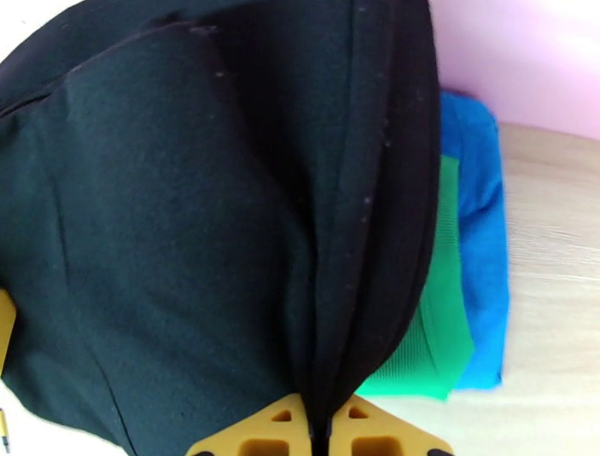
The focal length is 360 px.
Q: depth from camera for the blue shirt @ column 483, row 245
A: around 7.4 inches
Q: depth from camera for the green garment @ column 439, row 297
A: around 6.6 inches
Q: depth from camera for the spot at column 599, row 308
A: around 6.9 inches
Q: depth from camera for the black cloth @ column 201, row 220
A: around 4.6 inches
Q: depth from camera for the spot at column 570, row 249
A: around 7.6 inches
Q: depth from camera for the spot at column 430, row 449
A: around 2.3 inches
